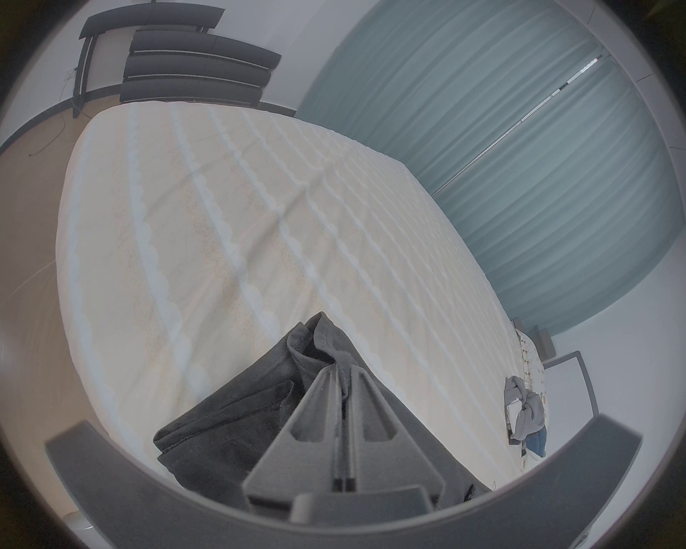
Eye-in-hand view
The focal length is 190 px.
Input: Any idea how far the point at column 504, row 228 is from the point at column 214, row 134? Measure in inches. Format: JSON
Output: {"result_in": 66.1}
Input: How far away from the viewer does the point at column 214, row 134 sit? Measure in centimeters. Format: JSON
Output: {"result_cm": 22.7}
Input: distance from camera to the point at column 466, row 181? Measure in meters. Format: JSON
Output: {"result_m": 1.135}
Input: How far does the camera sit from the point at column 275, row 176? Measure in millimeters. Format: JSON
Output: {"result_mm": 265}
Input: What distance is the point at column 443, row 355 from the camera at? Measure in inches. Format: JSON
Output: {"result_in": 11.9}
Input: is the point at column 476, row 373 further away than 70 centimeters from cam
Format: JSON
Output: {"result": false}
